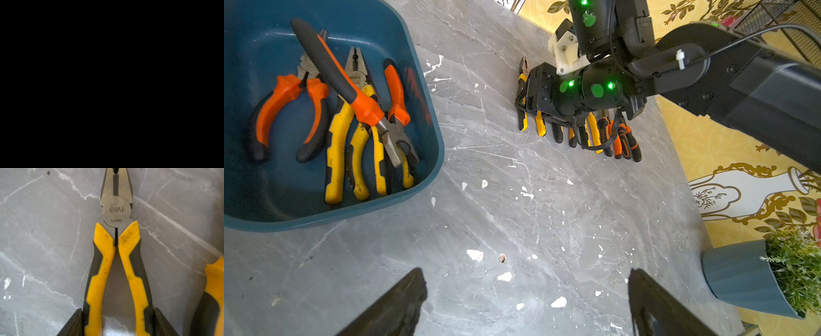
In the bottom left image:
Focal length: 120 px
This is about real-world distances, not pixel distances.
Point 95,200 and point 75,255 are 4.7 cm apart.
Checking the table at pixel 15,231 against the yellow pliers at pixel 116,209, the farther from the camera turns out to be the table.
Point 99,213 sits 10.1 cm from the camera.
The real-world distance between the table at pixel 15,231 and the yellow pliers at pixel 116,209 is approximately 9.5 cm.
